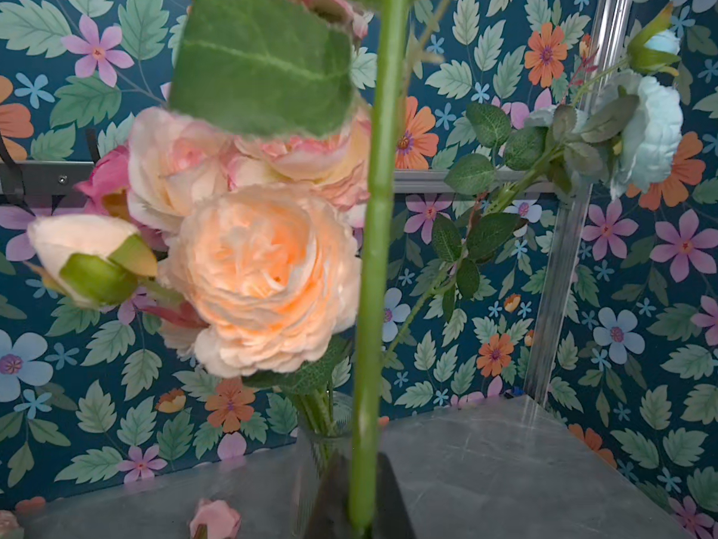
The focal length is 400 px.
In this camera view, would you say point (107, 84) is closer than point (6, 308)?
Yes

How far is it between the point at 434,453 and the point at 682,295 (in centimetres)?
44.5

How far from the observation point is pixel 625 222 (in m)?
0.668

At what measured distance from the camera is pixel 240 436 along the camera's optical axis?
2.043 feet

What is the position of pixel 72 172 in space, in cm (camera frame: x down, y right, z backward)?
(-9.6, -30.0, -42.0)

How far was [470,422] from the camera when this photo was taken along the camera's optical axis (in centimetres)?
72.3

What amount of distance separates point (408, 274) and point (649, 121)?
436 millimetres

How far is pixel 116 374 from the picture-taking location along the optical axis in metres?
0.533

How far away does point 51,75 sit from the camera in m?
0.412

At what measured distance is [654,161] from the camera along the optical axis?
9.79 inches

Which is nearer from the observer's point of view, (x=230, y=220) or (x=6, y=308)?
(x=230, y=220)

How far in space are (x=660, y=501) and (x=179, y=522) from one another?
72.8 cm

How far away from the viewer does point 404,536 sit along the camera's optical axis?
7.0cm

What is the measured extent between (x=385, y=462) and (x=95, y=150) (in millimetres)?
454

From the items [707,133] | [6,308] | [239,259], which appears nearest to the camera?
[239,259]

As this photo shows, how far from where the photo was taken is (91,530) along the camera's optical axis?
497 millimetres

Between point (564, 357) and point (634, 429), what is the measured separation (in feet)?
0.518

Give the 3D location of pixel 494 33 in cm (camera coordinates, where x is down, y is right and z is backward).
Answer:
(-33.1, 20.2, -57.5)

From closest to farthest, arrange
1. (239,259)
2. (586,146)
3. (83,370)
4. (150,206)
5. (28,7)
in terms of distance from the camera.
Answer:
(239,259), (150,206), (586,146), (28,7), (83,370)

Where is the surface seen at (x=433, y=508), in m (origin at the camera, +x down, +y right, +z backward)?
(0.303, 0.102, -0.558)

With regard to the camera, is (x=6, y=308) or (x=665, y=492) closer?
(x=6, y=308)

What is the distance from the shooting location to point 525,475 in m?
0.622

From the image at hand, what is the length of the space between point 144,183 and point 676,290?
0.729 meters
